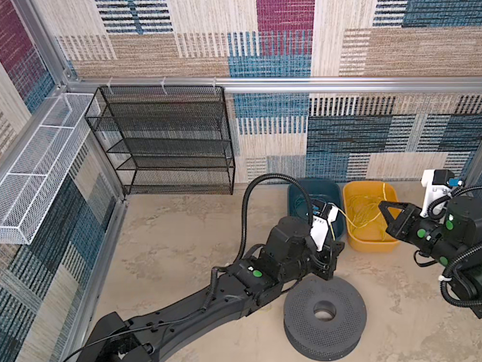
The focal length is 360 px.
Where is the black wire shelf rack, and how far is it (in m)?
(155, 139), 1.122 m
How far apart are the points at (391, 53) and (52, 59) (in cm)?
84.7
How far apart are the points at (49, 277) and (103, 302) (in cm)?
14.4
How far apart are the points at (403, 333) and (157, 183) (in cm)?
90.1
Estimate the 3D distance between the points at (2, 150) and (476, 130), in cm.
125.5
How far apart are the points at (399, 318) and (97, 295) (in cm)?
81.1
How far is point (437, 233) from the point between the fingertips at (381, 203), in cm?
14.5
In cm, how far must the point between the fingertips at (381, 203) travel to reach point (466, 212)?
21.3
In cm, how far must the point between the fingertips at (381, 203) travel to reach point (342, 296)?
27.4
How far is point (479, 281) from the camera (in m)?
0.527
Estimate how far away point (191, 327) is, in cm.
49.8
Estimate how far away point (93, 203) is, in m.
1.112
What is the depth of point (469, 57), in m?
0.953
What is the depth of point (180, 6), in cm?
82.9
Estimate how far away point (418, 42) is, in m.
0.916
